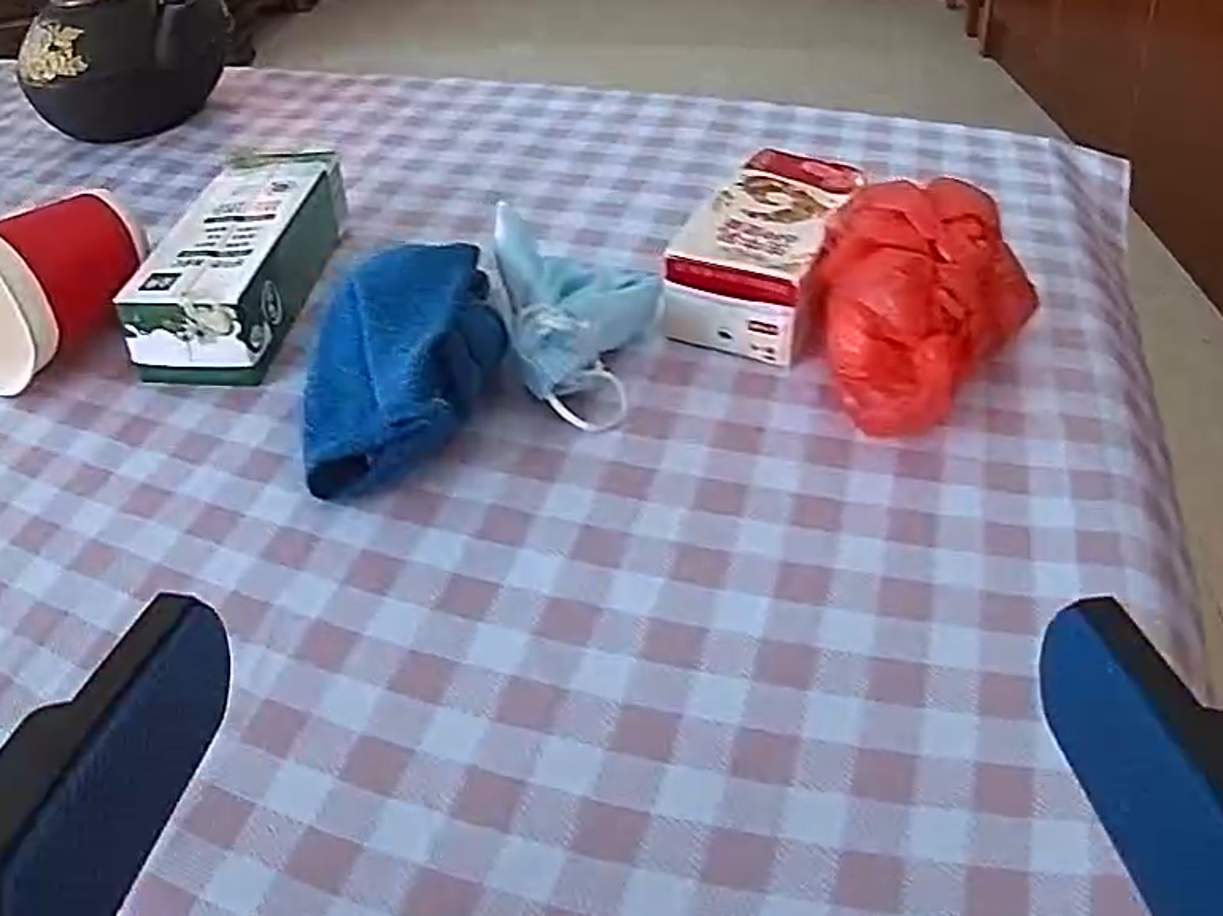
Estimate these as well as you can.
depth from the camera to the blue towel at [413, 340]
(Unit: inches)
11.4 inches

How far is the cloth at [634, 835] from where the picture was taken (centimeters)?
19.6 centimeters

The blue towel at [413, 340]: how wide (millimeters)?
60 millimeters

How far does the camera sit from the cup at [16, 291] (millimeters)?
306 millimeters

